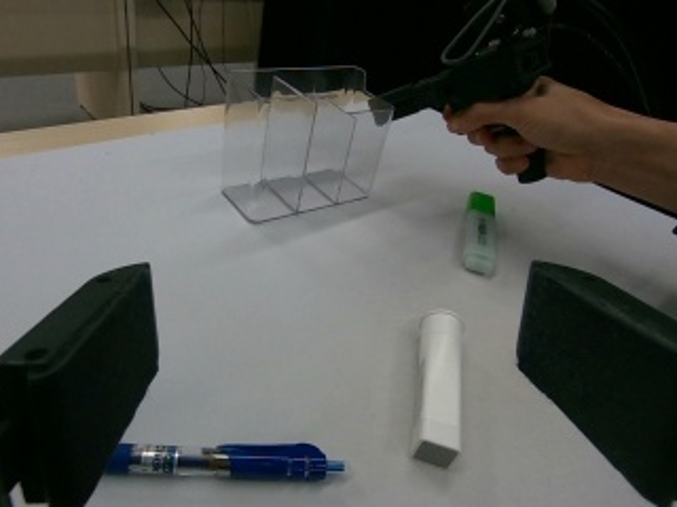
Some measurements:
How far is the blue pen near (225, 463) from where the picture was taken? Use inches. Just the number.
7.8

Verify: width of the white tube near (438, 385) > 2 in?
nope

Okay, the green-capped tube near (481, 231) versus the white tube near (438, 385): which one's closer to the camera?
white tube

